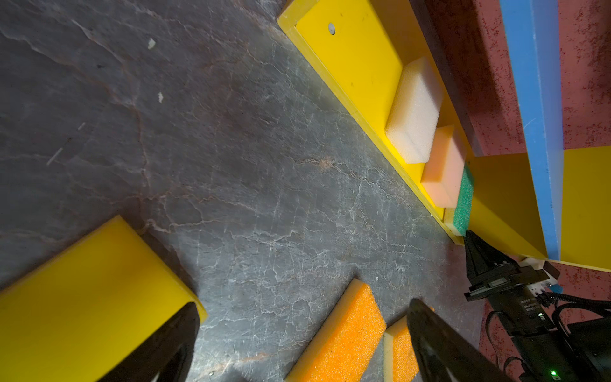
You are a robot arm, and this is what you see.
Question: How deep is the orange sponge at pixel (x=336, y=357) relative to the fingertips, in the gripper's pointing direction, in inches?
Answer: Still 2.1 in.

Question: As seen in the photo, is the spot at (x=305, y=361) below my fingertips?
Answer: Yes.

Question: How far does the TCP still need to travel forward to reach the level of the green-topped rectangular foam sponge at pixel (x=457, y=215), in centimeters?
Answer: 25.5 cm from the fingertips.

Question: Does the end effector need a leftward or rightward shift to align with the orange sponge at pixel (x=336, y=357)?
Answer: Right.

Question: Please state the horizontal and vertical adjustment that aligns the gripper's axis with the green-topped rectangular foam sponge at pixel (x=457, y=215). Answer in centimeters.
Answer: Move the gripper 27.5 cm to the right and 12.1 cm down.

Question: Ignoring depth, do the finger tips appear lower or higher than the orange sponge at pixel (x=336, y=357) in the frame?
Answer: The finger tips are higher in the frame.

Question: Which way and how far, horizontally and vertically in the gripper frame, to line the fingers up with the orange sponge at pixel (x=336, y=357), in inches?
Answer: The sideways and vertical offset from the gripper's axis to the orange sponge at pixel (x=336, y=357) is 1.3 in to the right and 5.3 in down.

